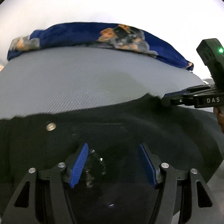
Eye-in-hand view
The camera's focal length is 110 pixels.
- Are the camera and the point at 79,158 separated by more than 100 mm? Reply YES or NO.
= NO
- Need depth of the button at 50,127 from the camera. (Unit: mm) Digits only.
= 129
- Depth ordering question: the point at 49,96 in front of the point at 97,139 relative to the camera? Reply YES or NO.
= NO
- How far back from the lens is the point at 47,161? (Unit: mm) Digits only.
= 99
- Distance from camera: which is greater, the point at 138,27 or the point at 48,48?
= point at 138,27
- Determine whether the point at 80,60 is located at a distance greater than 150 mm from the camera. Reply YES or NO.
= YES
